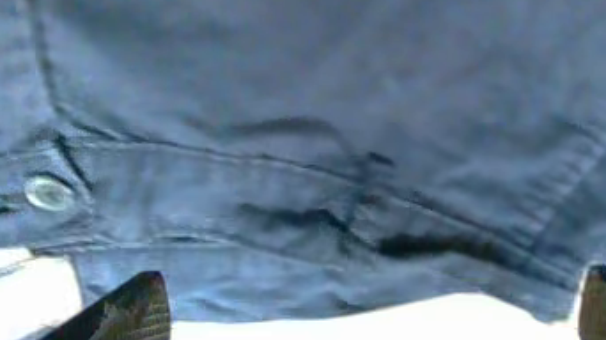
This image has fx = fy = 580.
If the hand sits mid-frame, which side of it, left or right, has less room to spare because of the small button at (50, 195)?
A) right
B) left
B)
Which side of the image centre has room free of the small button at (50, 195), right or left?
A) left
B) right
B)
